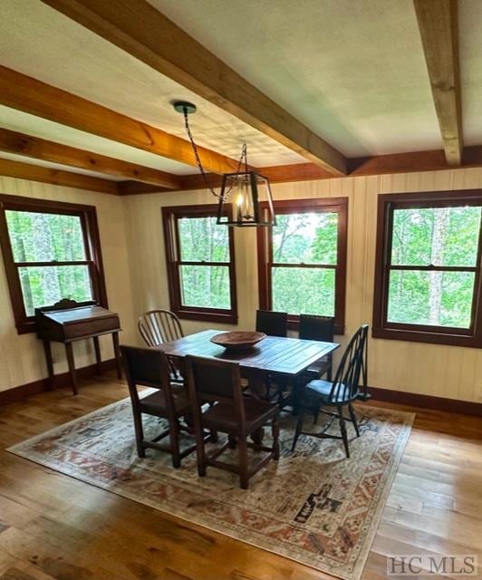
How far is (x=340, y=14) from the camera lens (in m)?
1.23

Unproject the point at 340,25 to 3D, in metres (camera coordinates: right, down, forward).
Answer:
(0.38, -1.00, 1.30)

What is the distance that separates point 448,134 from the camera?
2148 mm

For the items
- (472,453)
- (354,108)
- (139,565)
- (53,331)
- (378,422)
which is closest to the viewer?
(139,565)

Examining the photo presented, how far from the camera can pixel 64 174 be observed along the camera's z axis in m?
4.05

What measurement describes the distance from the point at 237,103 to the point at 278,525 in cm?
231

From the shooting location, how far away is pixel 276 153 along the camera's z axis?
129 inches

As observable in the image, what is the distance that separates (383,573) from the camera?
1715mm

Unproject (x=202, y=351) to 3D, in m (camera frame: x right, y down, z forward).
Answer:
(-0.34, 0.53, 3.01)

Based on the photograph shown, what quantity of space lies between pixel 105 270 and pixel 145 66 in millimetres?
3534

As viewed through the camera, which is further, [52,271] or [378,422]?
[52,271]

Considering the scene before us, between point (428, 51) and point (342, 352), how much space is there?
122 inches

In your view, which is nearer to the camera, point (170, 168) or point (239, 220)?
point (239, 220)

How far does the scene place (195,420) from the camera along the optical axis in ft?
7.89

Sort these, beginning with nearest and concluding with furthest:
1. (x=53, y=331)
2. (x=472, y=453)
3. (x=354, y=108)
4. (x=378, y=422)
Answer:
(x=354, y=108)
(x=472, y=453)
(x=378, y=422)
(x=53, y=331)

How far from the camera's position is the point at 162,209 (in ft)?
15.2

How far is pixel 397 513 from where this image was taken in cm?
209

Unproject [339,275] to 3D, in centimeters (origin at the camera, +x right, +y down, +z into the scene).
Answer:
(107, -15, 374)

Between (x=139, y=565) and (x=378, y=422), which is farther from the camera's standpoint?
(x=378, y=422)

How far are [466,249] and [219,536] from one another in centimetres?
310

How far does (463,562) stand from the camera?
1768mm

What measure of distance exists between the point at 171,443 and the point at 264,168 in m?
2.96

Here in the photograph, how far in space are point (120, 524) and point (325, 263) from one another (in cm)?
296
